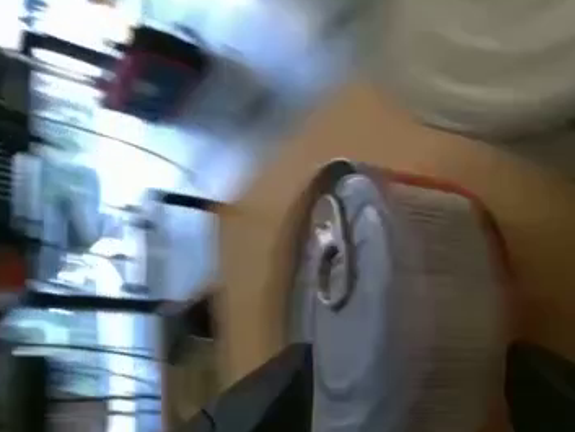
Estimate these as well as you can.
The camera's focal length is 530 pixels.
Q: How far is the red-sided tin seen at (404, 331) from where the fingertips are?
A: 0.7 cm
